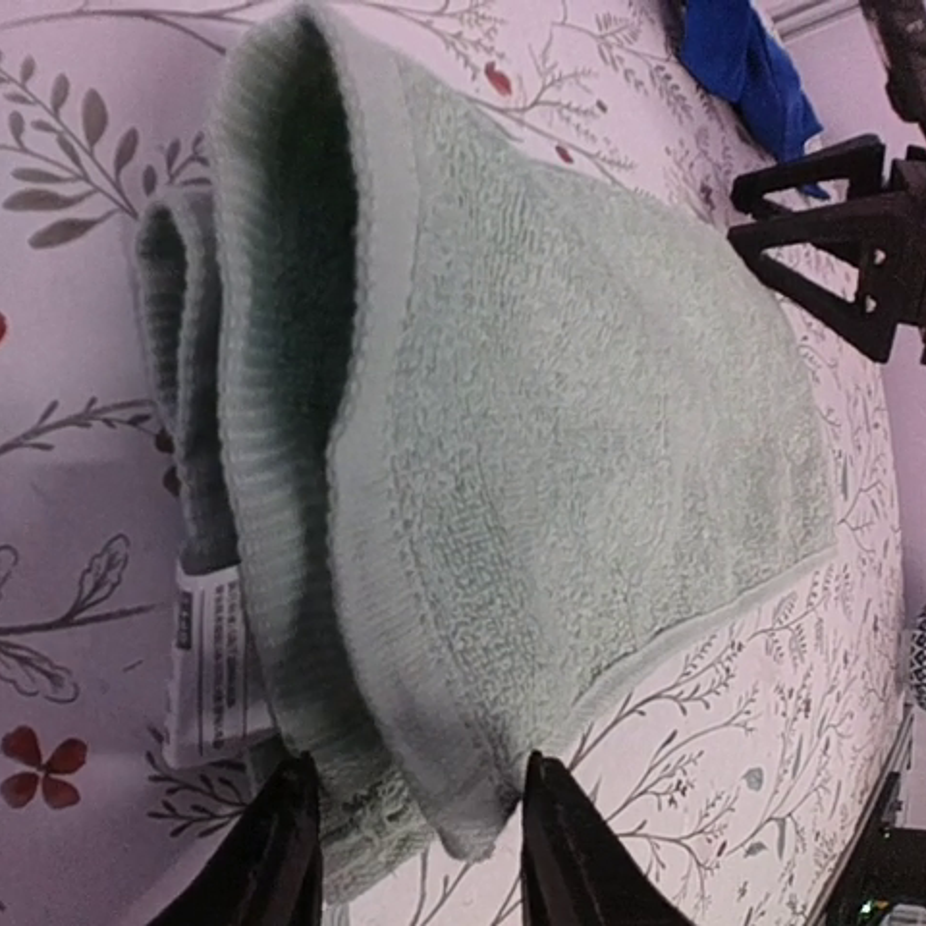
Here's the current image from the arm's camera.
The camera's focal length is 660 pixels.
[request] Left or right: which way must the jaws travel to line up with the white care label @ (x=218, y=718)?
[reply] left
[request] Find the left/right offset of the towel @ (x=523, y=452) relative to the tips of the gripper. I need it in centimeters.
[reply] right 1.8
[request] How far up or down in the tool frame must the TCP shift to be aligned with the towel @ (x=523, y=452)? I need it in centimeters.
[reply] up 3.7
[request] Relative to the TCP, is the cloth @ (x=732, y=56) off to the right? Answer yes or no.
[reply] Yes
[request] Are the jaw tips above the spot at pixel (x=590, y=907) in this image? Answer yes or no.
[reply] Yes
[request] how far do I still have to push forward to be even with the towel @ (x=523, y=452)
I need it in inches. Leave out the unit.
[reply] 1.7
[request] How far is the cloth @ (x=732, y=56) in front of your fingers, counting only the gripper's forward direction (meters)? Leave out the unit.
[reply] 0.253
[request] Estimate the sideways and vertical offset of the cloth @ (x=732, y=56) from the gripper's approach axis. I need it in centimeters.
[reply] right 15.1, then up 15.1
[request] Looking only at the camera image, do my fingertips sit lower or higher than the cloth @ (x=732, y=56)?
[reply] Lower
